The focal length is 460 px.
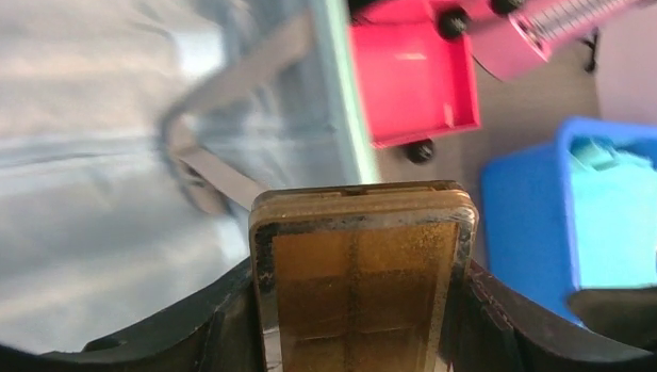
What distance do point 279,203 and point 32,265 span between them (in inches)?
10.00

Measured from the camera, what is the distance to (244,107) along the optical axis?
13.49 inches

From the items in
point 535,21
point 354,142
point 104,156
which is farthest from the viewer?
point 535,21

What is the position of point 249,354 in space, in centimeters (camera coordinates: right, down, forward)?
(-1.8, 3.9, 10.6)

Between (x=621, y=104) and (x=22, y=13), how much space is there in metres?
0.797

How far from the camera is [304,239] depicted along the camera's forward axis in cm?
9.9

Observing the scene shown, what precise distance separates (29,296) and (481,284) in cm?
27.9

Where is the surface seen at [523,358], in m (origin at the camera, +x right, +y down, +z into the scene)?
(0.029, 0.026, 0.065)

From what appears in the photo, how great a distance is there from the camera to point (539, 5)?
491mm

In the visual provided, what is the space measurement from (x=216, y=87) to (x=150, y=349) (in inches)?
11.37

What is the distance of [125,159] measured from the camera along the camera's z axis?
12.78 inches

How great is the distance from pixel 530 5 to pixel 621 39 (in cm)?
33.1

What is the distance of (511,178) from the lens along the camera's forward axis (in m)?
0.498

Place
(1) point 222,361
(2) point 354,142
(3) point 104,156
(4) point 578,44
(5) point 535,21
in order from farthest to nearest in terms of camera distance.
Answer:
(4) point 578,44
(5) point 535,21
(3) point 104,156
(2) point 354,142
(1) point 222,361

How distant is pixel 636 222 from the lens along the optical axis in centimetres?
58.4

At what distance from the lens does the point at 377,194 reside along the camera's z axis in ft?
0.333

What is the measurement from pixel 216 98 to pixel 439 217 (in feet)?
0.876

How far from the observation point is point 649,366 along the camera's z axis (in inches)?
1.55

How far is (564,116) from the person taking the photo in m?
0.672

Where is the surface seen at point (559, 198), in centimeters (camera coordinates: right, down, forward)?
(22.8, 1.2, 43.4)

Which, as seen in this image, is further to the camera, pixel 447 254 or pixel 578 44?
pixel 578 44

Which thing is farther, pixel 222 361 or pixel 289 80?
pixel 289 80

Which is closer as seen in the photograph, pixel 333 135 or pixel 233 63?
pixel 333 135
